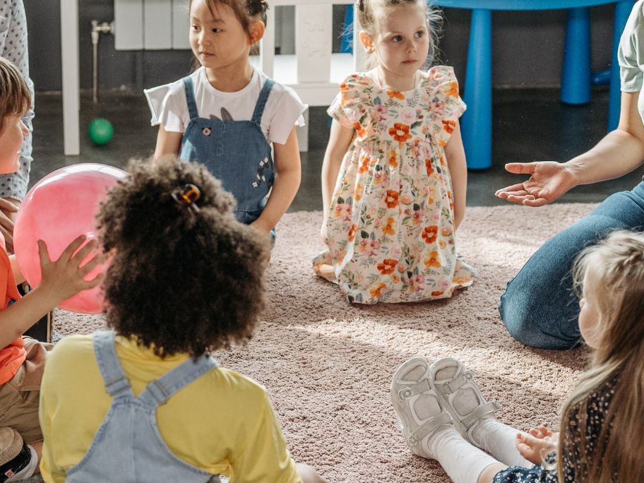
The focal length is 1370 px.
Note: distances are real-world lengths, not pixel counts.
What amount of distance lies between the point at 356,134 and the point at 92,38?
6.28 feet

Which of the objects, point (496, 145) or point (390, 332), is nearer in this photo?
point (390, 332)

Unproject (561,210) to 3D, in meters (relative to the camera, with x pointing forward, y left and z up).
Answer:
(4.00, -0.69, 0.09)

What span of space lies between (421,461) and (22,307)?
82cm

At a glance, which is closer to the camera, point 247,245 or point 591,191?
point 247,245

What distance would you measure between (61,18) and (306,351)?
6.09 feet

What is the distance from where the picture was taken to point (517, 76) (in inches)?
206

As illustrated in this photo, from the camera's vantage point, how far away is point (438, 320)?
3235 mm

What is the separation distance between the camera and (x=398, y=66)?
10.7 ft

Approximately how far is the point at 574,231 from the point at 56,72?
251 cm

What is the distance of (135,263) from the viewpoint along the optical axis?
1828 mm

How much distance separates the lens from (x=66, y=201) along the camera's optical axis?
7.91 feet

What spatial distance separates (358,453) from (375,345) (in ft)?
1.68

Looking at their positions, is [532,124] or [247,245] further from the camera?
[532,124]

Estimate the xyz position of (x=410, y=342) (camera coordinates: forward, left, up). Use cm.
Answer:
(311, -20, -23)

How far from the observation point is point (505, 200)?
407 cm

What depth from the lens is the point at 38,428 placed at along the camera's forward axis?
2.51 meters

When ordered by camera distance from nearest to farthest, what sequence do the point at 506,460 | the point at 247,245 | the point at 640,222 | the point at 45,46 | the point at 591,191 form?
1. the point at 247,245
2. the point at 506,460
3. the point at 640,222
4. the point at 591,191
5. the point at 45,46

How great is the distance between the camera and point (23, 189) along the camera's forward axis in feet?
10.7

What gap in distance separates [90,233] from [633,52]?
1.44 meters

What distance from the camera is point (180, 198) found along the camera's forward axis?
5.98 ft

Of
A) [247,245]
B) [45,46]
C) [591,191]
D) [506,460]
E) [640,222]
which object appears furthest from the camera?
[45,46]

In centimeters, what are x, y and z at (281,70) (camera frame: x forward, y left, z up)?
(444, 13, 55)
